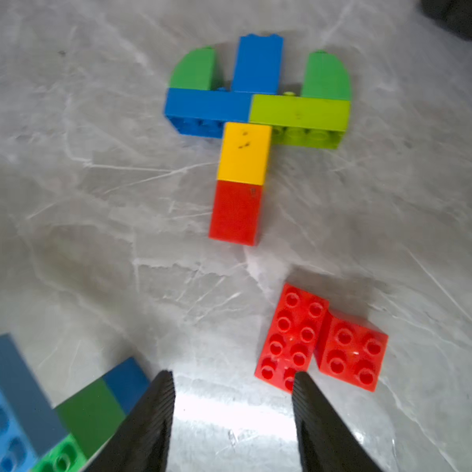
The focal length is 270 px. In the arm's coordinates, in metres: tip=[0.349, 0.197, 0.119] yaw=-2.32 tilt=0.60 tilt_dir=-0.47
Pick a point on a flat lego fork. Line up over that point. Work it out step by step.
Flat lego fork: at (244, 122)
Where the gripper would land: (260, 323)
Gap right in the picture ≈ -0.007 m
Gap up in the picture ≈ 0.131 m
Picture right, in the arm's axes = (cos(yaw), sin(yaw)) = (cos(-2.32), sin(-2.32)) = (-0.681, -0.732)
Picture up, in the arm's axes = (-sin(yaw), cos(yaw)) = (0.732, -0.681)
Move = gap right × picture right + gap up × picture up = -0.007 × (-0.681, -0.732) + 0.131 × (0.732, -0.681) = (0.101, -0.084) m
New position = tip + move = (0.349, 0.197) + (0.101, -0.084) = (0.450, 0.113) m
Length of the move = √(0.101² + (-0.084)²) = 0.131 m
Lined up to begin with (within 0.02 m)? 0.131 ≥ 0.02, so no
